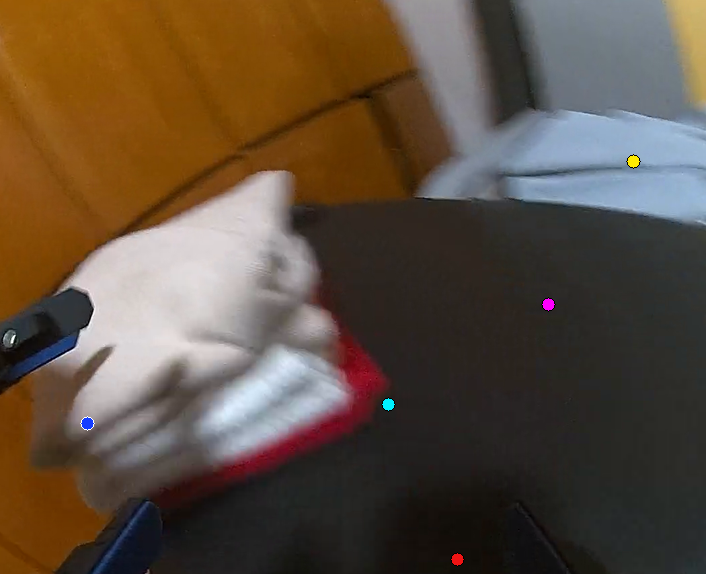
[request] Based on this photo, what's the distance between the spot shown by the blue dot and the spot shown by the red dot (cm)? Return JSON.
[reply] {"result_cm": 20.9}
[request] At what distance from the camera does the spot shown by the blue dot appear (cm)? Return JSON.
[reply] {"result_cm": 19.0}
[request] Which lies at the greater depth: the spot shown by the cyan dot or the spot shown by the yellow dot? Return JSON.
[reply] {"result": "spot shown by the yellow dot"}
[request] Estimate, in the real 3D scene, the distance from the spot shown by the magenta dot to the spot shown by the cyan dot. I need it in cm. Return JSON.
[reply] {"result_cm": 13.3}
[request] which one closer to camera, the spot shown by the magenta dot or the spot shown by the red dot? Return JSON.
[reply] {"result": "spot shown by the red dot"}
